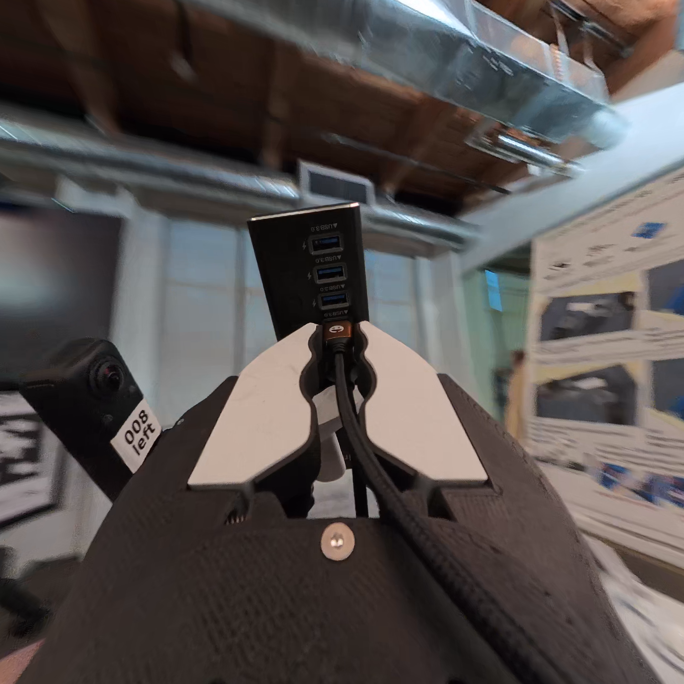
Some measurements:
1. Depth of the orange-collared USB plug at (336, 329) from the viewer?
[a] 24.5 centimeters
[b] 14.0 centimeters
[b] 14.0 centimeters
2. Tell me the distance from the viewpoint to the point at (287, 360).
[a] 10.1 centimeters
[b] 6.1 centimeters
[a] 10.1 centimeters
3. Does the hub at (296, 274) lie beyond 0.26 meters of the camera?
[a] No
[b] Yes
[a] No
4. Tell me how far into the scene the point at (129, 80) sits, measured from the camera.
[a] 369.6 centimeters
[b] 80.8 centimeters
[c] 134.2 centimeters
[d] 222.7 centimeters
[d] 222.7 centimeters
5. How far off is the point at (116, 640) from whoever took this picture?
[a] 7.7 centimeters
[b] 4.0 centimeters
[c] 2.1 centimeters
[b] 4.0 centimeters
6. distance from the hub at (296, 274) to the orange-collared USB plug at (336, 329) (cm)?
3.2 centimeters.
